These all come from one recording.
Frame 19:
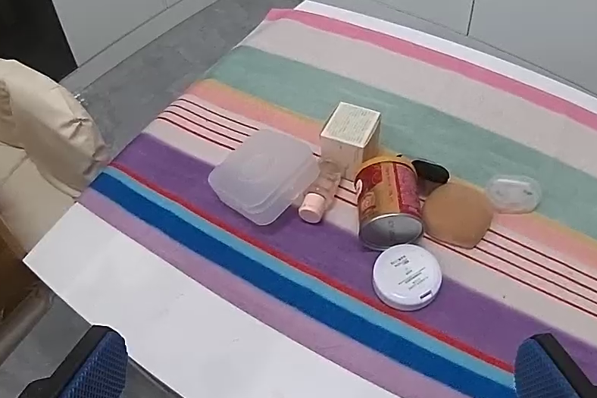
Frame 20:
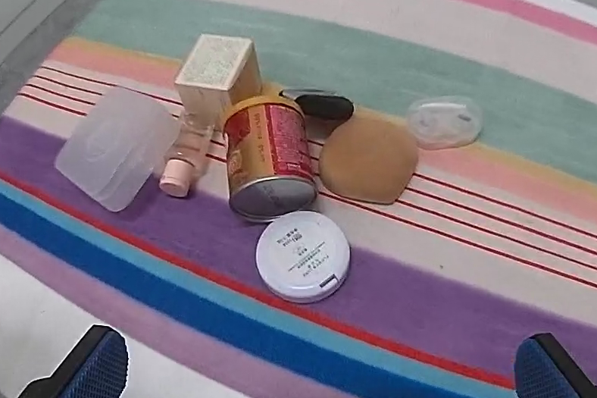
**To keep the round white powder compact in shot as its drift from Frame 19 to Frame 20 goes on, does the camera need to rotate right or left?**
left

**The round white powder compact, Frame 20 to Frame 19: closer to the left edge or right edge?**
right edge

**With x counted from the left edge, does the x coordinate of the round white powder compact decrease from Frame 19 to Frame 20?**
yes

